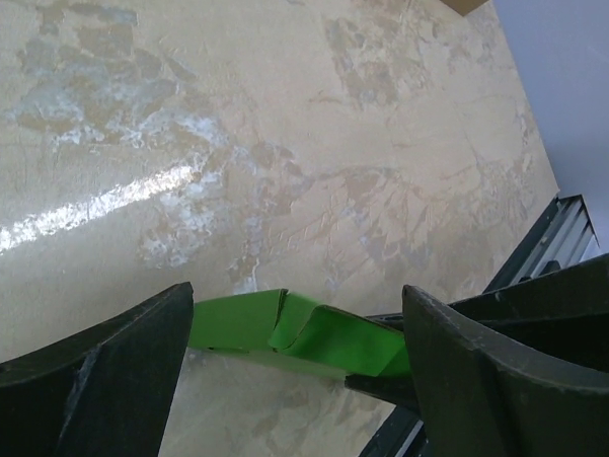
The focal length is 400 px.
From the camera's viewpoint, is the point at (48, 5) closer in than the point at (357, 347)?
[A] No
[B] Yes
=> [A] No
which one closer to camera, the point at (522, 48) or the point at (330, 176)?
[A] the point at (522, 48)
[B] the point at (330, 176)
=> [B] the point at (330, 176)
Which is closer: the point at (288, 144), the point at (421, 71)?
[A] the point at (421, 71)
[B] the point at (288, 144)
=> [B] the point at (288, 144)
Find the distance between the point at (536, 47) and the camera.
[A] 22.9 in
[B] 100.5 in
[C] 48.0 in
[D] 10.9 in
=> [A] 22.9 in
From the point at (288, 144), how far is the point at (522, 48)?
[A] 32.4 in
[B] 20.5 in
=> [B] 20.5 in
